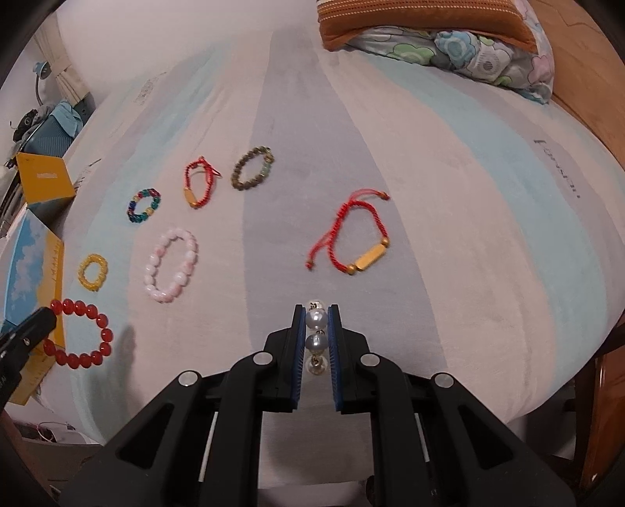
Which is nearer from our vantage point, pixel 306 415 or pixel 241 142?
pixel 306 415

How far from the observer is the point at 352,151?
0.27m

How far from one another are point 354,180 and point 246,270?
5.59 inches

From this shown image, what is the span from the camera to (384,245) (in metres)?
0.20

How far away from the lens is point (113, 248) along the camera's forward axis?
0.23 meters

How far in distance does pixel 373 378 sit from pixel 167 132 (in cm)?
53.6

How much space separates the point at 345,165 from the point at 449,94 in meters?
0.36

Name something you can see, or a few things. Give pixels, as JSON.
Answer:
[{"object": "pearl bracelet", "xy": [316, 332]}]

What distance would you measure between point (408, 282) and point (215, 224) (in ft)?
0.63

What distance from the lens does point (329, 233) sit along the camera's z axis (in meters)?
0.21

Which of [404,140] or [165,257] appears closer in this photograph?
[165,257]

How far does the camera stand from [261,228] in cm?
22.2

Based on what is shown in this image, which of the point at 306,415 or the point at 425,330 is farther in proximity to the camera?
the point at 425,330

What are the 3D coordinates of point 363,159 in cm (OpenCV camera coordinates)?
(5.1, -10.9, 25.9)

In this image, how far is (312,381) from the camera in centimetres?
15.8

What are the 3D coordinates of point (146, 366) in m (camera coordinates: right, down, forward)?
(-0.162, 0.106, 0.164)

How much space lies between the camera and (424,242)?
20.2 centimetres

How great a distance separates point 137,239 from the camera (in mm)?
232
